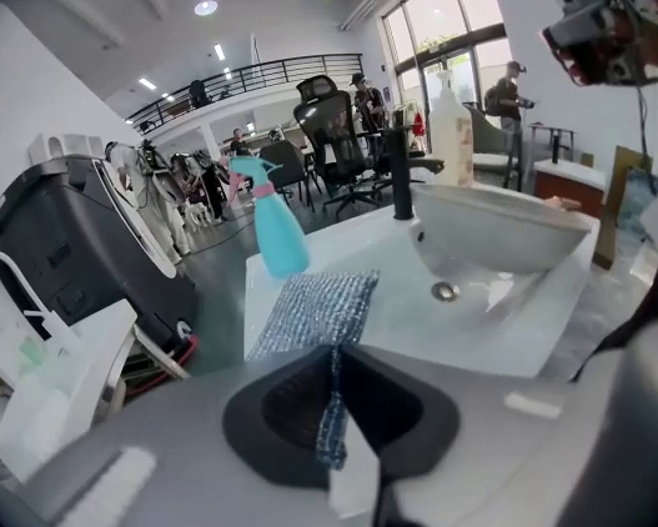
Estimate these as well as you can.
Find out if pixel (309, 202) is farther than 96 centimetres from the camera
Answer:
yes
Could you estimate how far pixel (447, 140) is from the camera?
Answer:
33.2 centimetres
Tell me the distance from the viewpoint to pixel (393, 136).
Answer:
30.2 centimetres
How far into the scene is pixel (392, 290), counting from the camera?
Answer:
24.7 centimetres
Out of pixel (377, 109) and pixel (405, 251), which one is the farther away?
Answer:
pixel (377, 109)
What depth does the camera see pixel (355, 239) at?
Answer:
36.7 centimetres
